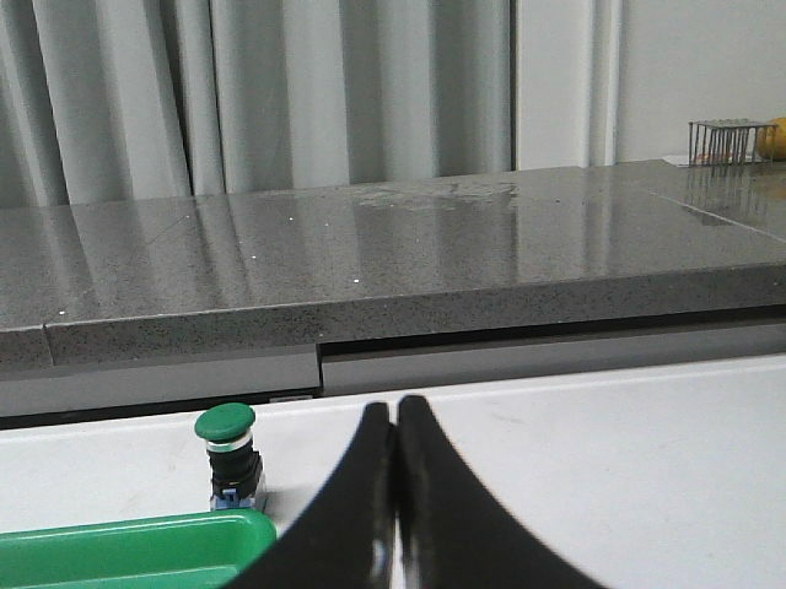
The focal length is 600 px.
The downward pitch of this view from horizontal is 21°.
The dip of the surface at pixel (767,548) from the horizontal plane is 0°.
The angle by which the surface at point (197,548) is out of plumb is 18°.
